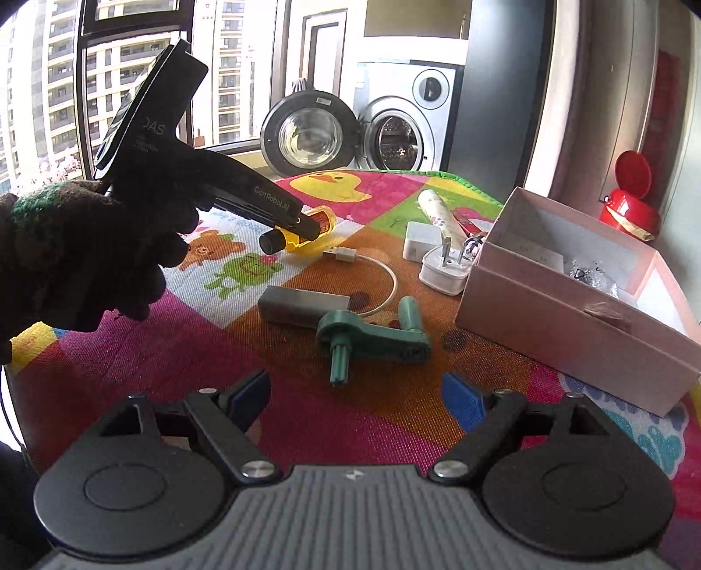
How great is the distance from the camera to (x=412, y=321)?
20.7 cm

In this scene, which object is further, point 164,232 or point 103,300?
point 164,232

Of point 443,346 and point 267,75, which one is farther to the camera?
point 267,75

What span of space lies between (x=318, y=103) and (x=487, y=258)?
60.01 inches

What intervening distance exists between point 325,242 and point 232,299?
0.114 metres

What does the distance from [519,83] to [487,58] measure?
16.0 cm

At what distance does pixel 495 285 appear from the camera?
19.6 cm

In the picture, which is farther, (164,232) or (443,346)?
(443,346)

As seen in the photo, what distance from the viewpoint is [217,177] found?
0.165 meters

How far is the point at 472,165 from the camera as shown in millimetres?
1175

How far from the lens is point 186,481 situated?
47 mm

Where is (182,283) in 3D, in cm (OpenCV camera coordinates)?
(-13.8, -1.0, 23.5)

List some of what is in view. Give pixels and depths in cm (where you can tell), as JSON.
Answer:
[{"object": "open pink box", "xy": [570, 329], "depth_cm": 17.7}, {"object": "bottle", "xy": [322, 222]}, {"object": "patterned tube", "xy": [438, 211], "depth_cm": 34.4}, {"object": "white USB cable", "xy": [346, 254]}, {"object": "grey block", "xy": [302, 307], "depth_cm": 20.3}]

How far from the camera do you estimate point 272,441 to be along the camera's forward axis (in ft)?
0.478

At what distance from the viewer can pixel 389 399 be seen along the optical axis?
0.568ft

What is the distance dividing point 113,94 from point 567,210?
249.5cm

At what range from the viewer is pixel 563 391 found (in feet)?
0.593

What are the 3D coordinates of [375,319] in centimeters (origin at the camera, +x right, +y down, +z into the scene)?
(1.4, 1.7, 22.7)
